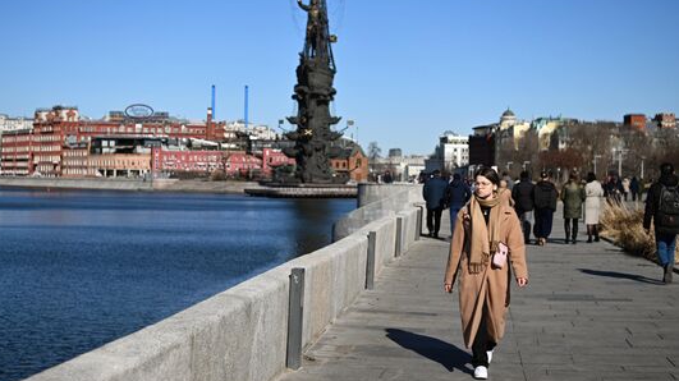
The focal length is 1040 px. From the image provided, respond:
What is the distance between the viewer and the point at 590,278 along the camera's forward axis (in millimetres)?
17333

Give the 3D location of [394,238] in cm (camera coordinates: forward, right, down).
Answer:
(1980, 104, 91)

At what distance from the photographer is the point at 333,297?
37.4 ft

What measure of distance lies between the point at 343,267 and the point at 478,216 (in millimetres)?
3571

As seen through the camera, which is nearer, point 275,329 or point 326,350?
point 275,329

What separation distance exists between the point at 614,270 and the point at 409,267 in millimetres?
3685

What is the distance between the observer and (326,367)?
9068 millimetres

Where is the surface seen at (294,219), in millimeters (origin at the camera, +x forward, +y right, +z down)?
(73913, -3186, 2048)

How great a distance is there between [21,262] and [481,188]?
2861cm

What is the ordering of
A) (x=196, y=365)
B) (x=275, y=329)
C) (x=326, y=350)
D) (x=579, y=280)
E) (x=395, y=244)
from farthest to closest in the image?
(x=395, y=244) > (x=579, y=280) > (x=326, y=350) > (x=275, y=329) > (x=196, y=365)

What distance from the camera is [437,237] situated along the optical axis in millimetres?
27279

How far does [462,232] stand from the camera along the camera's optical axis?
8.82m

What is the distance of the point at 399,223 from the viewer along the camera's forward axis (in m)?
20.4

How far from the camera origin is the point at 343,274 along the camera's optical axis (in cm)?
1206

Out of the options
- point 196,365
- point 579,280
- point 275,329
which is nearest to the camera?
point 196,365

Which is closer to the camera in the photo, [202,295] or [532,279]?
[532,279]

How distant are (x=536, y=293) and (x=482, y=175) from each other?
6.75 meters

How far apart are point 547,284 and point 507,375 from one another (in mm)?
7541

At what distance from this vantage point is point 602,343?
419 inches

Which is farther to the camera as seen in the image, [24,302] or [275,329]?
[24,302]

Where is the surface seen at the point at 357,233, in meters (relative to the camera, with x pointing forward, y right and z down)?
(14.84, 0.25, 0.61)

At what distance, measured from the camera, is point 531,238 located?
28.2 m

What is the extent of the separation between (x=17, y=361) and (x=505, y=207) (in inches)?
396
